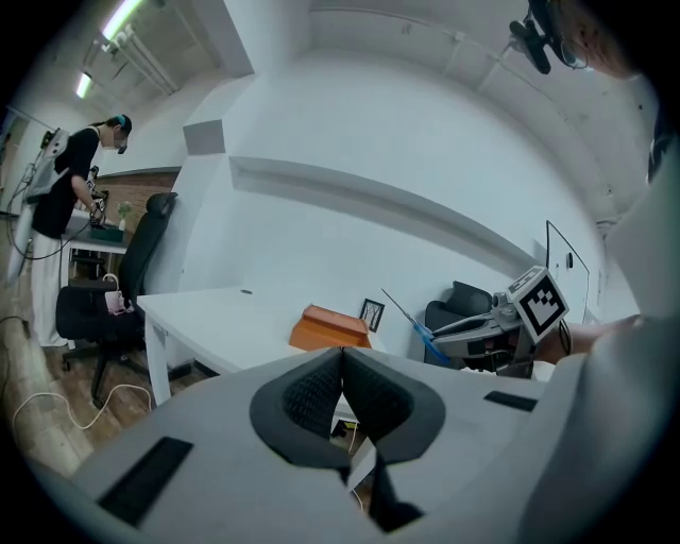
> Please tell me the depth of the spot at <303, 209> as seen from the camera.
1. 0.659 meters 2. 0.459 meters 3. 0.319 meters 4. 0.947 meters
4
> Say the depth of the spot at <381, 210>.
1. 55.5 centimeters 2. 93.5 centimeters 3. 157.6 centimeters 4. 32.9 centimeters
2
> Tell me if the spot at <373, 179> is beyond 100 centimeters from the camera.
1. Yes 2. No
2
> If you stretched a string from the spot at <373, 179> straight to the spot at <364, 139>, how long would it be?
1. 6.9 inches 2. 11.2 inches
2
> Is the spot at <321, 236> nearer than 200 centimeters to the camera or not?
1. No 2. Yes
2
